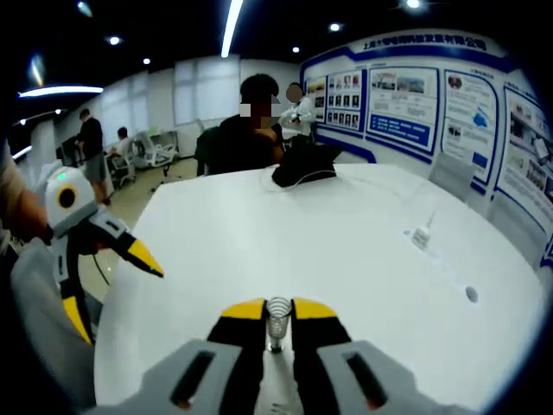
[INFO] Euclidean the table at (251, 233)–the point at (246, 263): 7cm
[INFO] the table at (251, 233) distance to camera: 33cm
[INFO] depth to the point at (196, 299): 20cm
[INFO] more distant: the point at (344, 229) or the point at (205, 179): The point at (205, 179)
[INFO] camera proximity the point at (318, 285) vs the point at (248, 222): The point at (318, 285)
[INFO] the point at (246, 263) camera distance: 27cm
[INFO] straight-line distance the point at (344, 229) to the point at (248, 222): 19cm
